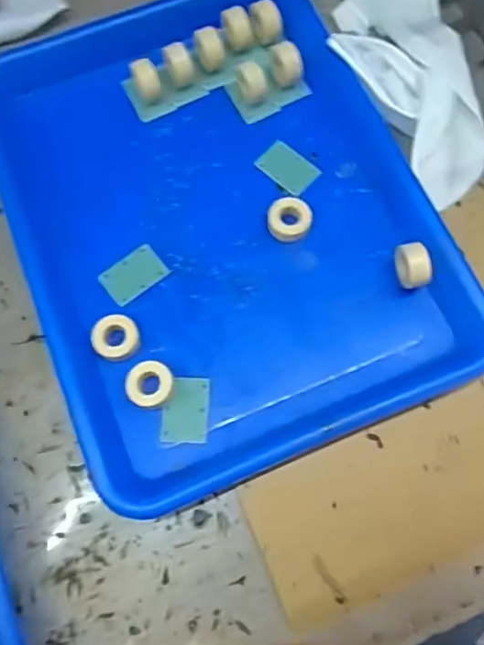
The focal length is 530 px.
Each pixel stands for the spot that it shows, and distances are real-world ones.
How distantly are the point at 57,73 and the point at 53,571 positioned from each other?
332 mm

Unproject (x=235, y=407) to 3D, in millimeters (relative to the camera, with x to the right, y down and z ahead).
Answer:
(-4, 52, 323)

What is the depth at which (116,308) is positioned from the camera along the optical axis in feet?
1.108

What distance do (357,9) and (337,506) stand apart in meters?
0.367

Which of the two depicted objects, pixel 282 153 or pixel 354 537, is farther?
pixel 282 153

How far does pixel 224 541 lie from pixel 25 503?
120mm

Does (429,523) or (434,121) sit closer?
(429,523)

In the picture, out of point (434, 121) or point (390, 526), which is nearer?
point (390, 526)

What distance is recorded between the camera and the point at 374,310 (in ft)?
1.131

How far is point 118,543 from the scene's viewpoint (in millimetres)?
305

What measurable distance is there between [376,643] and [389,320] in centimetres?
18.7

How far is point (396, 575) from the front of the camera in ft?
0.984

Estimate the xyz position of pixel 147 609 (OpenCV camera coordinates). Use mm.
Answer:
(-53, 162, 295)

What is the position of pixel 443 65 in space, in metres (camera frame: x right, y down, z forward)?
(0.144, -0.184, 0.381)

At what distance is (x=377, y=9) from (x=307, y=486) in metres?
0.359

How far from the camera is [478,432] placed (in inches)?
12.73

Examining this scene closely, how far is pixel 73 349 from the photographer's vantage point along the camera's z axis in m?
0.312

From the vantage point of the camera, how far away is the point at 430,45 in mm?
389

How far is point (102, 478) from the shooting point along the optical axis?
286 mm

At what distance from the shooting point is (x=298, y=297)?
1.142 feet

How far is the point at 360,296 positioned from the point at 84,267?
7.09 inches
